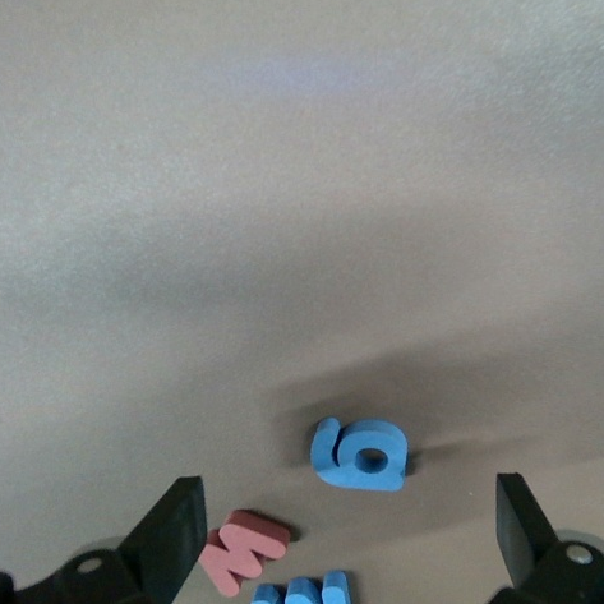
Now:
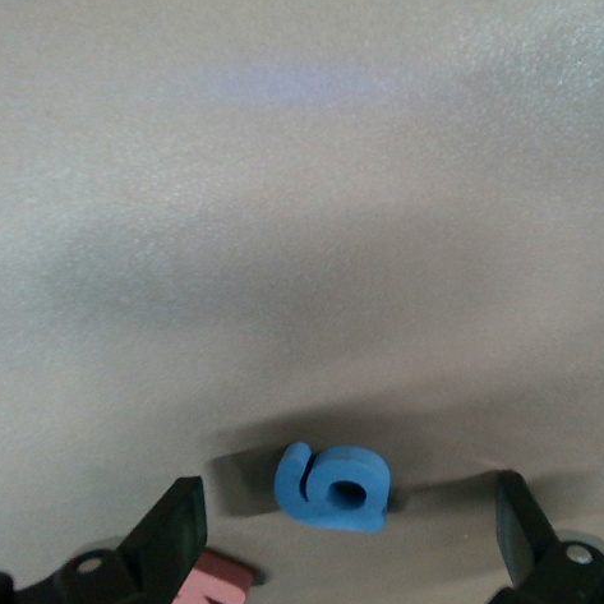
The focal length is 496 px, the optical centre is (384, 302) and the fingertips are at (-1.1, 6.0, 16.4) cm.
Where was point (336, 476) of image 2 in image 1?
[362, 444]
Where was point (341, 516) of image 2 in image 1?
[367, 478]
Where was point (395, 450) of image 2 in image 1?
[410, 420]
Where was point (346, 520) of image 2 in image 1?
[371, 481]
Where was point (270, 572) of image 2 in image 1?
[305, 529]
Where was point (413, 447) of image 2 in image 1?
[425, 417]
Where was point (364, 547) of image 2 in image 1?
[387, 503]
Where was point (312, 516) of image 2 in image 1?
[342, 479]
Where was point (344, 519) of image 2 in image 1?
[369, 480]
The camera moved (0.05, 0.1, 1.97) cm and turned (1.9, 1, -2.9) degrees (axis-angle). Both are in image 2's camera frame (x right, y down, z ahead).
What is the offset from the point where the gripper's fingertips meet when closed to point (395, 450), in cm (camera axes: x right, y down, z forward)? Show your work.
Same point in image 1: (410, 420)
Lens distortion: small, but the shift is too small to rely on once the turn is undone
Depth ≈ 14.4 cm
Right of the camera = (x - centre x) · depth / focal length = (395 - 384) · 14.4 / 496 = 0.3 cm
Down from the camera = (y - centre y) · depth / focal length = (450 - 302) · 14.4 / 496 = 4.3 cm
From the fingertips = (right, down, depth) - fingertips = (0.3, 4.3, 14.4) - (-1.1, 6.0, 16.4) = (1.4, -1.7, -2.0) cm
Between the fingers? no
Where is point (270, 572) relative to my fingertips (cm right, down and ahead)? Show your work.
Same point in image 1: (305, 529)
Lens distortion: small
Corrected for the turn = (305, 529) rotated by (-1.9, -1, 2.9) degrees = (283, 545)
Shift in y = 545 - 572 = -27 px
Pixels from centre = 545 - 302 = 243 px
Depth = (focal length · move down - pixels from centre · move ahead) / shift = (496 · 0.1 - 243 · 1.97) / (-27) = (49.6 - 478.71) / (-27) = -429.11 / (-27) = 15.9 cm
Right of the camera ≈ -3.7 cm
Down from the camera ≈ 8.8 cm
From the fingertips = (right, down, depth) - fingertips = (-3.7, 8.8, 15.9) - (-1.1, 6.0, 16.4) = (-2.6, 2.8, -0.5) cm
Between the fingers? no
